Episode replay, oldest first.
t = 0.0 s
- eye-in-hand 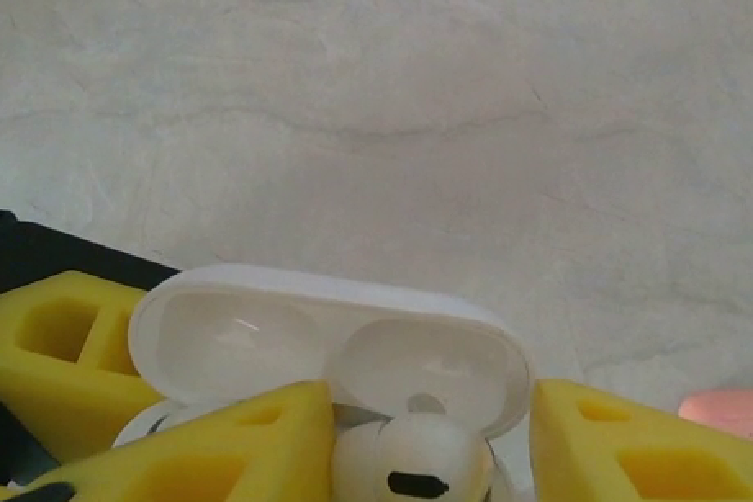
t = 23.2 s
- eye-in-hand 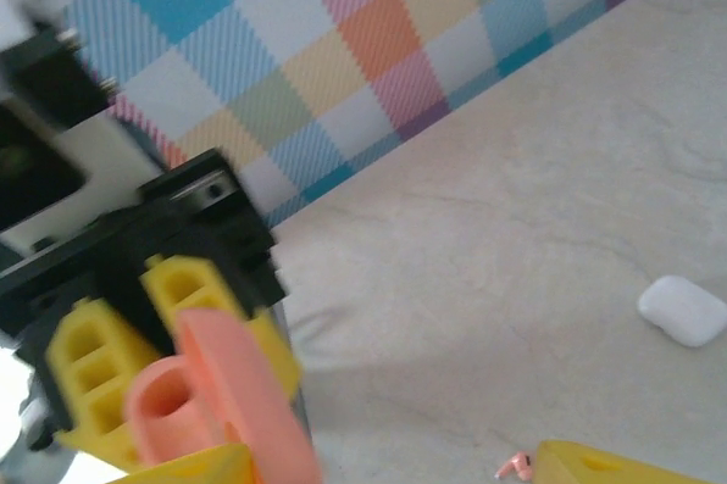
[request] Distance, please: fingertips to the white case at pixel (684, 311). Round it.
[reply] The separation between the fingertips and the white case at pixel (684, 311) measures 14 inches.
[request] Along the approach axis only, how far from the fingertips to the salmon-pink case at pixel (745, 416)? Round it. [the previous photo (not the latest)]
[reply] Measured along the approach axis, the fingertips are short of the salmon-pink case at pixel (745, 416) by 6 inches.
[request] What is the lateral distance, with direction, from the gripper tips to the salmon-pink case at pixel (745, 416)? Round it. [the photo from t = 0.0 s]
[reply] The off-center distance of the salmon-pink case at pixel (745, 416) from the gripper centerline is 6 inches right.
